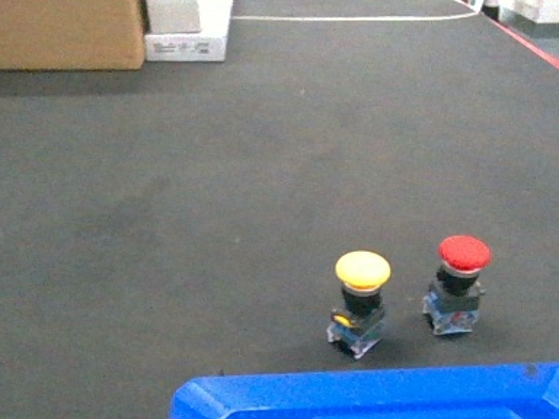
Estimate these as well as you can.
depth check: the red cap located at (465, 255) vs the cardboard box located at (203, 47), which is farther
The cardboard box

From this photo, how wide is the red cap located at (465, 255)?
3.8 cm

